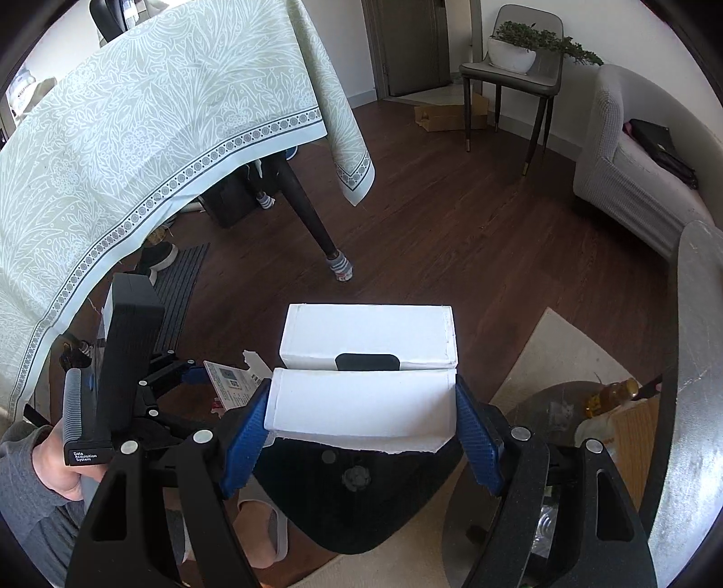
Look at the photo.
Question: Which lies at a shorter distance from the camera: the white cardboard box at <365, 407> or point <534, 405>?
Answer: the white cardboard box at <365, 407>

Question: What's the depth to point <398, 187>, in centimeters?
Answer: 97.7 centimeters

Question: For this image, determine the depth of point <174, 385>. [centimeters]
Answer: 18.8 centimeters

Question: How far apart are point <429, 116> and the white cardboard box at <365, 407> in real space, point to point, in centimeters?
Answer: 168.5 centimeters

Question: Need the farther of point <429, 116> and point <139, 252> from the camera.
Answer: point <429, 116>

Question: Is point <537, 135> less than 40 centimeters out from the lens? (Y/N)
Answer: N

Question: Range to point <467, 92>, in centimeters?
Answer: 87.7 centimeters

